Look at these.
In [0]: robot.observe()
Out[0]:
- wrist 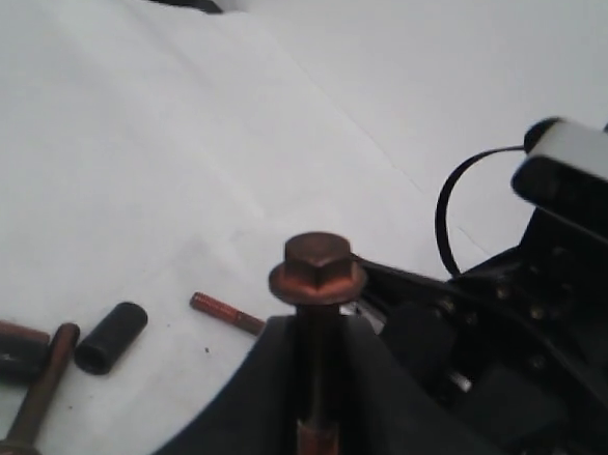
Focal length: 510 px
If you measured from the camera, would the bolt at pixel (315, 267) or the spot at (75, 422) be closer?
bolt at pixel (315, 267)

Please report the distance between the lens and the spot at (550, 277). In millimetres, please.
189

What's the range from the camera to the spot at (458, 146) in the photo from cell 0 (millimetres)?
684

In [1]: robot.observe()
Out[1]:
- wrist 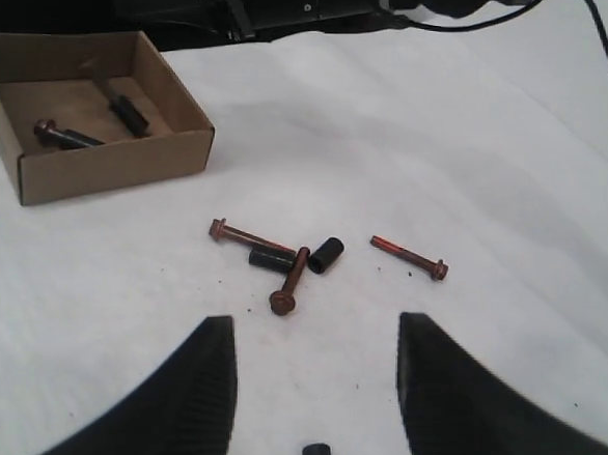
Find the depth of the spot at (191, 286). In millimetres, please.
382

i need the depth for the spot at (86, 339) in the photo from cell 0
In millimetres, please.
223

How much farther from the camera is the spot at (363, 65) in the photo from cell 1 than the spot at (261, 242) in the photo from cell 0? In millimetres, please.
341

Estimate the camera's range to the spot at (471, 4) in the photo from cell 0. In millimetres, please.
631

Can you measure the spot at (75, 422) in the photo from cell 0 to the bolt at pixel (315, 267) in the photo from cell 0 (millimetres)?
163

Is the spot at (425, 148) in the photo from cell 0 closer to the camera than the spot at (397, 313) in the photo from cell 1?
No.

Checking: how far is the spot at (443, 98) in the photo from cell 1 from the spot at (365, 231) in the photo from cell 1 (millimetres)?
340

